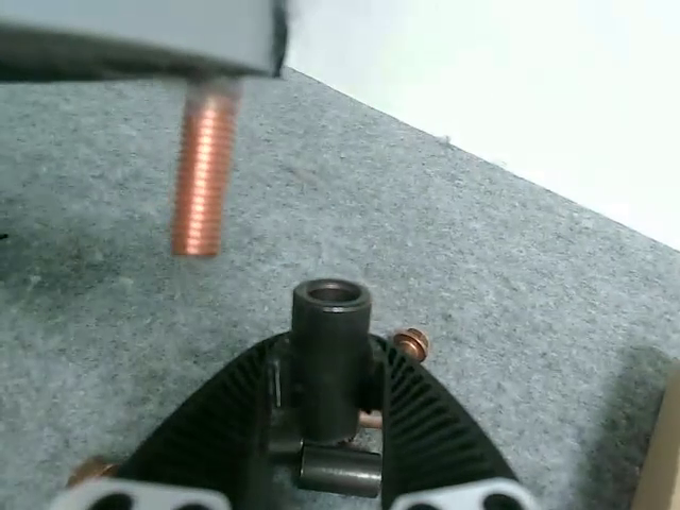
Between the spot at (x=436, y=121) and the dark round sleeve near (x=332, y=308), how far is it?
(A) 72 cm
(B) 25 cm
(C) 43 cm
(D) 122 cm
-> C
So how far is the spot at (x=242, y=182) from the spot at (x=493, y=235)?
(A) 20 cm
(B) 30 cm
-> A
Can you estimate how far the spot at (x=370, y=65) is from the spot at (x=157, y=100)?
(A) 5 cm
(B) 8 cm
(C) 13 cm
(D) 22 cm
-> D
